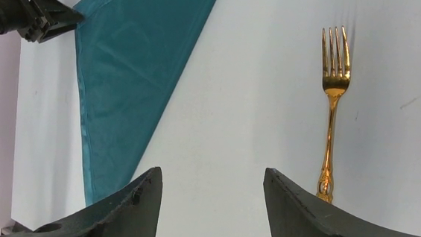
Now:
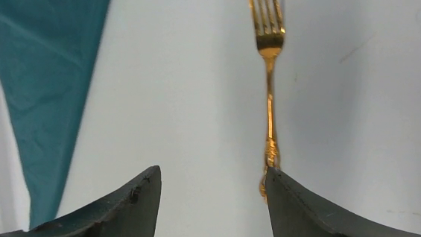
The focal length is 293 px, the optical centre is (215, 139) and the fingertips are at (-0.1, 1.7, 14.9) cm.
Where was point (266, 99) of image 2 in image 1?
[326, 133]
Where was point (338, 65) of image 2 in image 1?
[398, 111]
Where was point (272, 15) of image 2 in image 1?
[341, 61]
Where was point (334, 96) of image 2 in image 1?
[391, 137]
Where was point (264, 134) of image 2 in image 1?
[321, 164]
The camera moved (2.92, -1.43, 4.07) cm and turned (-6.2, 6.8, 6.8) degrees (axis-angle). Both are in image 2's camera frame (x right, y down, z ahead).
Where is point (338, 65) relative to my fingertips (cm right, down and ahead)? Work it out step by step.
Match in image 1: (398, 111)
Lens distortion: small, but the point shifts too little to triangulate reliably
Estimated depth ≈ 23.2 cm
Right of the camera ≈ 9.9 cm
Down from the camera ≈ -5.9 cm
Offset = (right, down, depth) − fingertips = (9.9, -5.9, 23.2) − (-0.1, 1.7, 14.9) = (10.0, -7.6, 8.3) cm
If I closed now, would that point be between the fingertips? no
